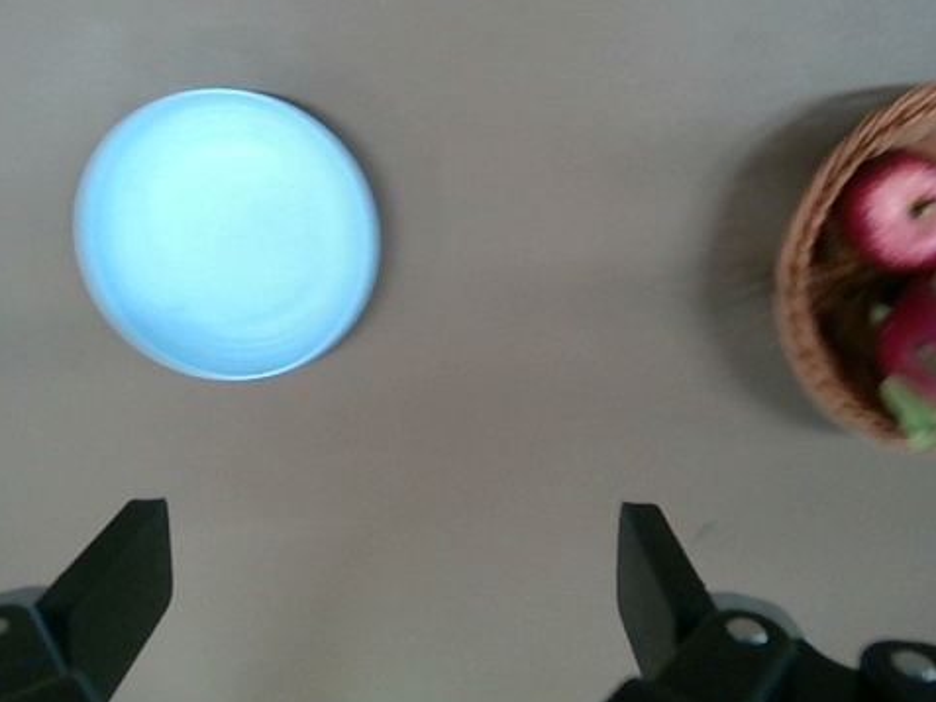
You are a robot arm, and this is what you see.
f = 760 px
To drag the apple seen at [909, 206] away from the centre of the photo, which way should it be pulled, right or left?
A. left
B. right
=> B.
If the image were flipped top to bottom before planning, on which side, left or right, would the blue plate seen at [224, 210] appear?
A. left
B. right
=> A.
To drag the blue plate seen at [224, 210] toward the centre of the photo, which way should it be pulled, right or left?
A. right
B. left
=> A.
